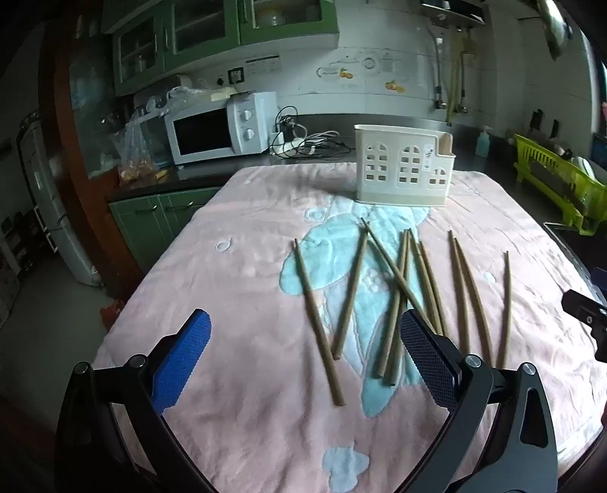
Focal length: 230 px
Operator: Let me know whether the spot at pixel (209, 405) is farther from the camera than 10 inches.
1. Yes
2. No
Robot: 2
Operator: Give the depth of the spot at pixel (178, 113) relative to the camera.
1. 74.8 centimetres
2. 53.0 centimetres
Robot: 1
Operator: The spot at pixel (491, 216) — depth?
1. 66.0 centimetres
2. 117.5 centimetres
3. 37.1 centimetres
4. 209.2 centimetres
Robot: 3
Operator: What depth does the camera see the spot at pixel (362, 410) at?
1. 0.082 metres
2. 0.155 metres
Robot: 2
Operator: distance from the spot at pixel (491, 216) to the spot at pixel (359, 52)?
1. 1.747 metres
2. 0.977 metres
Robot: 2
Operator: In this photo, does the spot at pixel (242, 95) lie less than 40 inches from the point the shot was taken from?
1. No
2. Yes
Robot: 2
